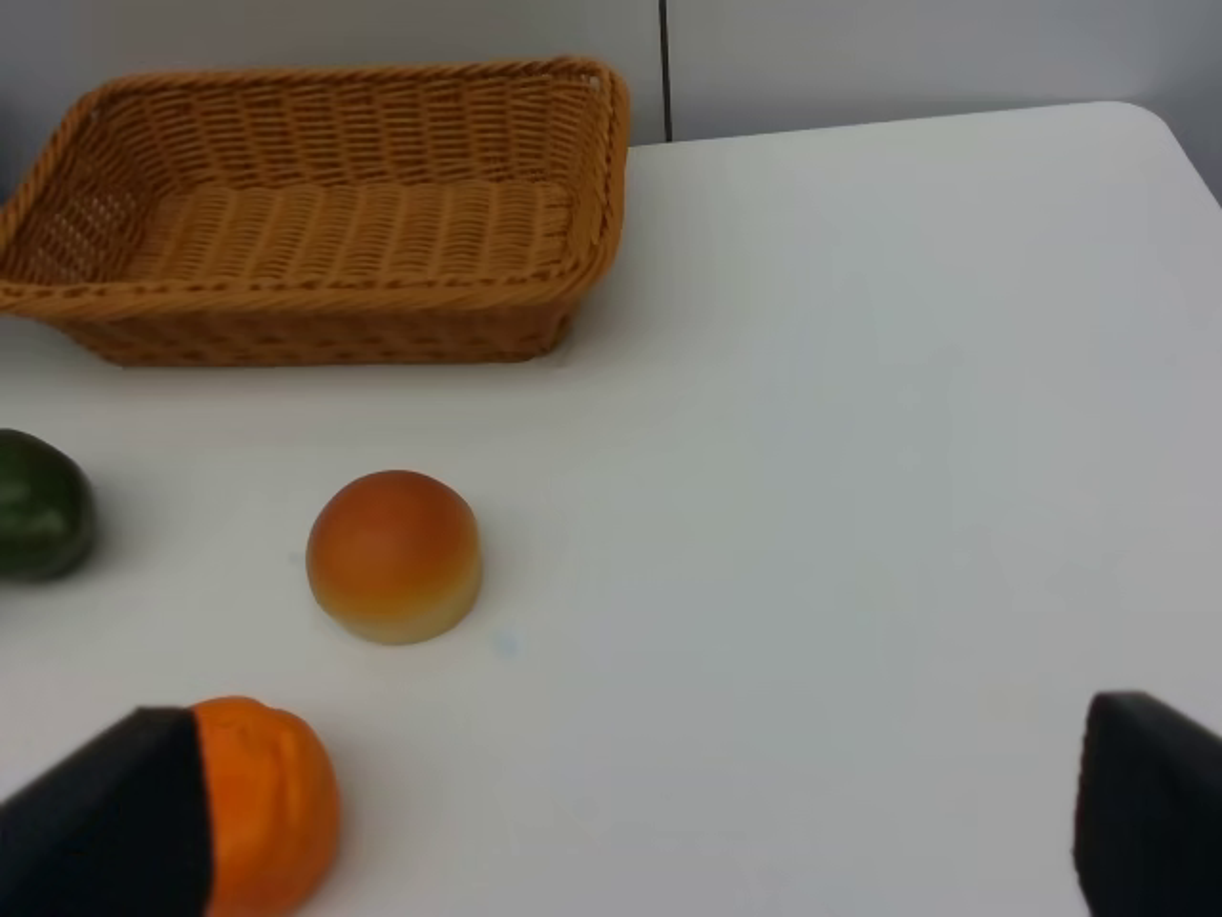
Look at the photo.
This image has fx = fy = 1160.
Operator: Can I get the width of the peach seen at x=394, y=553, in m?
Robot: Around 0.065 meters across.
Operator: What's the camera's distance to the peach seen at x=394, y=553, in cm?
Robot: Roughly 41.9 centimeters.
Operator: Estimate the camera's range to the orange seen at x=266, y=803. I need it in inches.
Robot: I'd estimate 13.6 inches.
